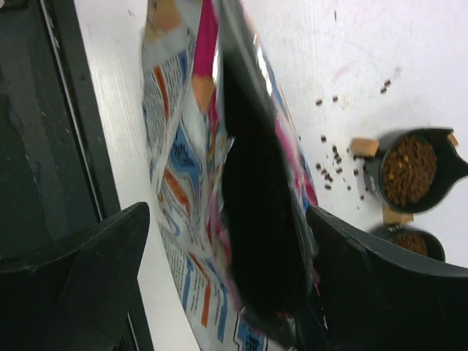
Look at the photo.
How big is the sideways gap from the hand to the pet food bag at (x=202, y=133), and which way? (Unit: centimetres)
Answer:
That's 1.1 centimeters to the left.
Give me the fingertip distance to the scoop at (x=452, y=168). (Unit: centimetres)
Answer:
I'd put it at 42.0 centimeters.
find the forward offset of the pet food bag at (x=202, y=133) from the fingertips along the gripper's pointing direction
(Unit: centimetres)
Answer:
1.7 centimeters from the fingertips.
